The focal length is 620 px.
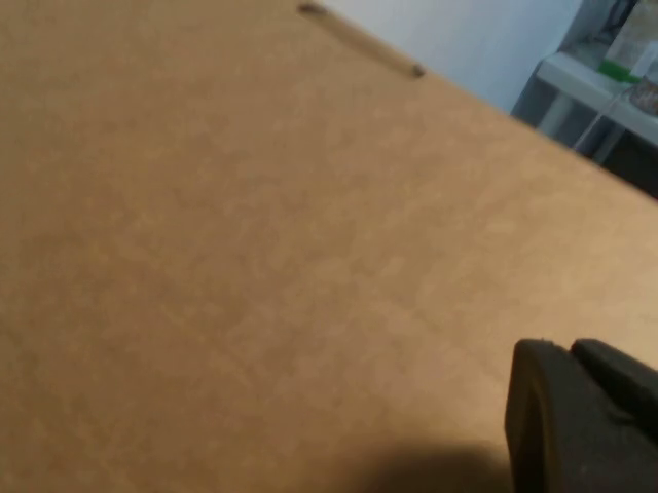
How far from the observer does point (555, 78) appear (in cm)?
103.3

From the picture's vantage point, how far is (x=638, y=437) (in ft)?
0.270

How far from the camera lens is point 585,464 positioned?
0.246 feet

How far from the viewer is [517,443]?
111 millimetres

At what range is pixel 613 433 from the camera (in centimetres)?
8.3

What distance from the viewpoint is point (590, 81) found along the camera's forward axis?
101.4cm

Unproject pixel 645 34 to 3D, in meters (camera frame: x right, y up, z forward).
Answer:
(0.513, 0.352, 0.999)

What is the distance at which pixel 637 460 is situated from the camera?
0.250 feet

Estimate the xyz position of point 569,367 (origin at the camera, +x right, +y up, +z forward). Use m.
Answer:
(0.040, -0.018, 0.102)

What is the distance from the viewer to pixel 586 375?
0.099 metres

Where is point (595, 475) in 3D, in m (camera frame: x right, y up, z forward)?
(0.032, -0.026, 0.073)

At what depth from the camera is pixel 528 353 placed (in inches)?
4.28
